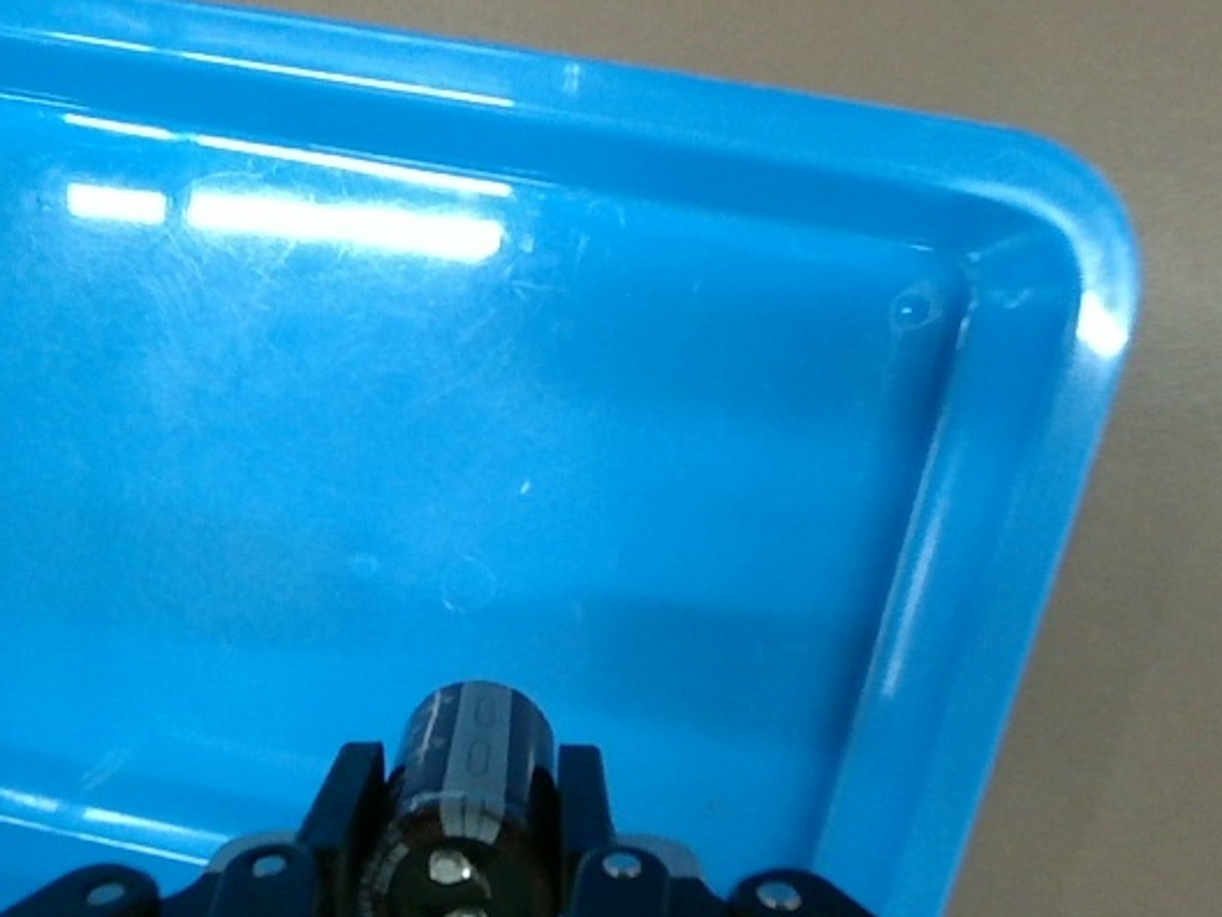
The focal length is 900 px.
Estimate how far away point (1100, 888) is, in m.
0.257
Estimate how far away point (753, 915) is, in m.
0.107
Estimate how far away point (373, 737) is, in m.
0.264
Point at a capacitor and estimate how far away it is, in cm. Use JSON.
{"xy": [461, 867], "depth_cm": 12.8}
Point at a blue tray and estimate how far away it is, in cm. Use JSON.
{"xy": [262, 376], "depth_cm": 24.1}
